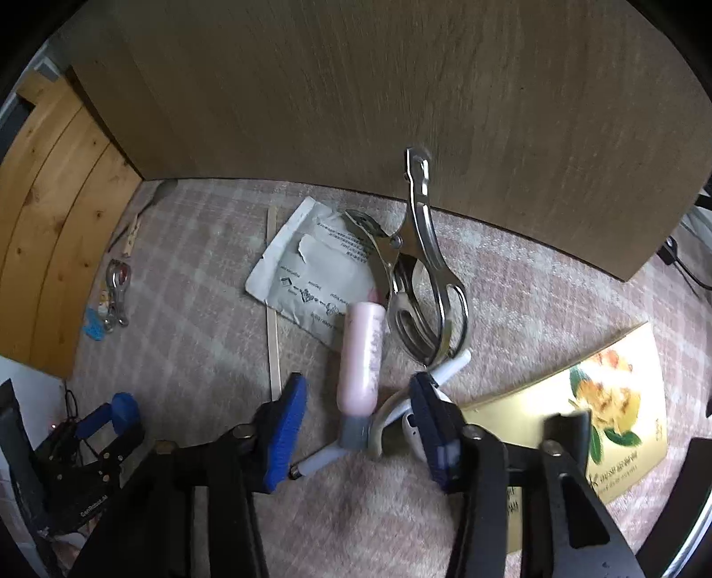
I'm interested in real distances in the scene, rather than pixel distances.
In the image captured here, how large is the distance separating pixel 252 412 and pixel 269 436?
0.316 ft

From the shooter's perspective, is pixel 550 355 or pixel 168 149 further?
pixel 168 149

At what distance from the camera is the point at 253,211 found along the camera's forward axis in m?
0.20

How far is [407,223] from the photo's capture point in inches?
5.06

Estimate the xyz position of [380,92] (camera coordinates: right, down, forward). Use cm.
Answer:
(1.1, -9.9, 9.8)

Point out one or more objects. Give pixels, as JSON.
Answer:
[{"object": "card", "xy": [601, 414]}]

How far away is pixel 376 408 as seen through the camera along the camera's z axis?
136 millimetres

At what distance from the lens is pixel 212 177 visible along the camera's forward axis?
220mm

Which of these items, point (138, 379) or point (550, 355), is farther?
point (138, 379)

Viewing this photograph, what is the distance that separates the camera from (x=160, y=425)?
0.579ft

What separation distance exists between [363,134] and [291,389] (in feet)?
0.42

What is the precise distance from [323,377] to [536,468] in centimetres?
11.8

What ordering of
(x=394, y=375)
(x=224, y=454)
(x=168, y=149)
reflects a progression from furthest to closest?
(x=168, y=149) > (x=394, y=375) > (x=224, y=454)

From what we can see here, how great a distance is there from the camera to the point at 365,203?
172 millimetres

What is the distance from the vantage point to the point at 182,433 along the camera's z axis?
16.9cm

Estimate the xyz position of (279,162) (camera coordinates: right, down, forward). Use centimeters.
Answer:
(-5.5, -10.3, 17.1)

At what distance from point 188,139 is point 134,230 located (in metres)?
0.17

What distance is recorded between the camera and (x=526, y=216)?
12.5 cm
